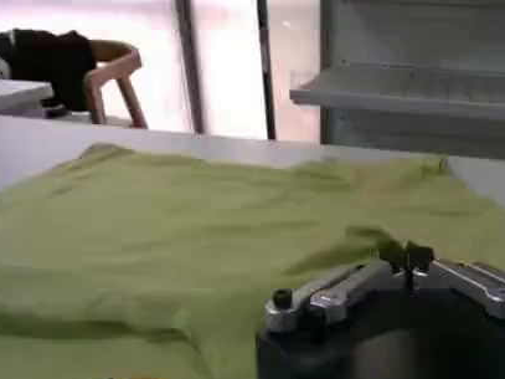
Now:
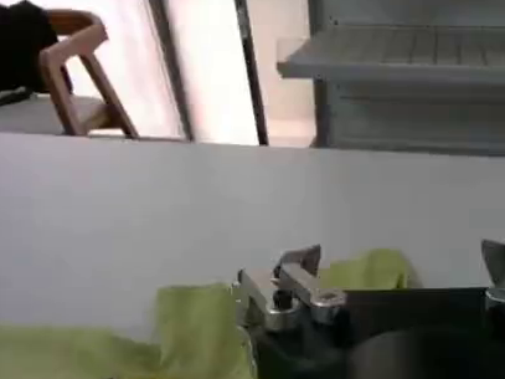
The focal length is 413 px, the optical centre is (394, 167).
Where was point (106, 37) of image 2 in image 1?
[140, 65]
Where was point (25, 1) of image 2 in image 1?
[73, 32]
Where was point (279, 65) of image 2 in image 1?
[292, 92]
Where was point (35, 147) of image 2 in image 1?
[108, 133]
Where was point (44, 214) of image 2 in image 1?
[123, 172]
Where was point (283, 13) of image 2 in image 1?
[298, 51]
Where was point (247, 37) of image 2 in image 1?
[267, 71]
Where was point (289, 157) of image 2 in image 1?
[299, 148]
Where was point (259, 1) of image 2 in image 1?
[279, 40]
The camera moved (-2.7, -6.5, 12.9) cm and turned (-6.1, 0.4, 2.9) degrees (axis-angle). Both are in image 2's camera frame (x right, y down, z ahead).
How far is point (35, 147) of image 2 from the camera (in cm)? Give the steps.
In image 1: (108, 133)
Lens distortion: too large to triangulate
Depth: about 43.1 cm
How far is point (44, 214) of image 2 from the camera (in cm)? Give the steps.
In image 1: (123, 172)
Lens distortion: too large to triangulate
Depth: about 32.8 cm
